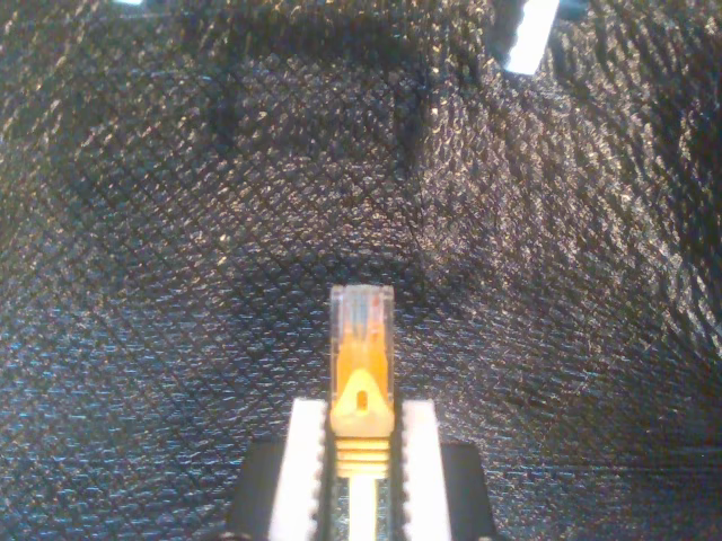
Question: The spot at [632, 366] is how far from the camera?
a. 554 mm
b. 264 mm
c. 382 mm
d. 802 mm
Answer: c.

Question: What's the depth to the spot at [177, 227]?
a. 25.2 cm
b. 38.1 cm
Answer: b.

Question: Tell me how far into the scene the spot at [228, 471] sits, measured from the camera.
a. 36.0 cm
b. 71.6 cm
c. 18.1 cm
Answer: a.

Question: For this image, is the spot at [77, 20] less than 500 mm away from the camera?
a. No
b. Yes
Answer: b.

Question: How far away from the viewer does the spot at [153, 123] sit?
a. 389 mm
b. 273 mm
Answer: a.

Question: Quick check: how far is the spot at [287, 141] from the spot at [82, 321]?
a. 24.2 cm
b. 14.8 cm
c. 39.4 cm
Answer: b.

